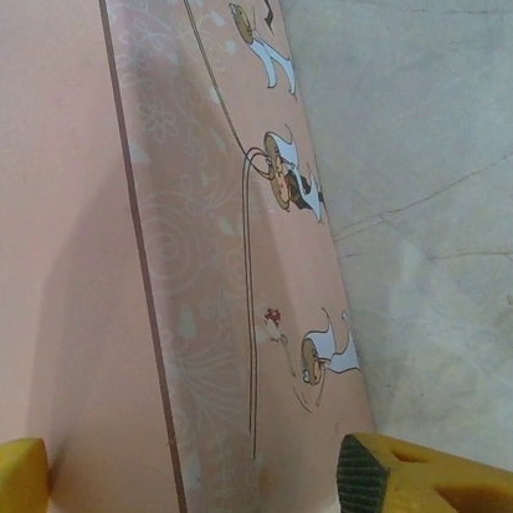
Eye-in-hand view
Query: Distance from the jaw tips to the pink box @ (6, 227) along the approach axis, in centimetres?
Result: 2.7
